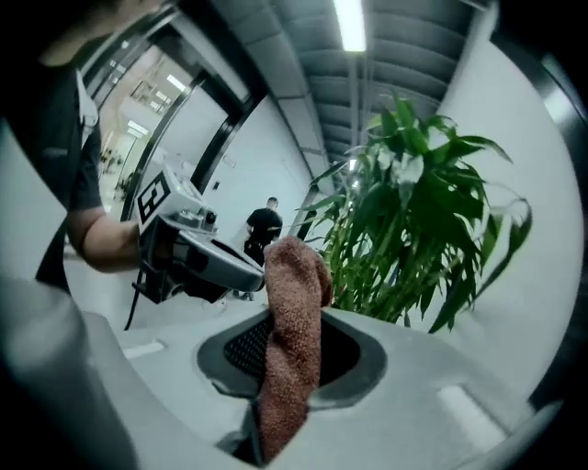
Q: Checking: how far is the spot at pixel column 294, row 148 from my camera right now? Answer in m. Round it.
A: 3.2 metres
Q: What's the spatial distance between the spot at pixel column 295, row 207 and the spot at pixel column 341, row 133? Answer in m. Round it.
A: 2.7 metres
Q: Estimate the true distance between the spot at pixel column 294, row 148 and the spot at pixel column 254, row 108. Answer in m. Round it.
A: 1.5 metres
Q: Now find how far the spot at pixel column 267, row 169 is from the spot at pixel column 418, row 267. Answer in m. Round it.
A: 3.1 metres
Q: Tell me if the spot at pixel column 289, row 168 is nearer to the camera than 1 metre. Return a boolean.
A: False
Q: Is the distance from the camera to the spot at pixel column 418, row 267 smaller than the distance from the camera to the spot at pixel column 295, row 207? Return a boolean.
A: True
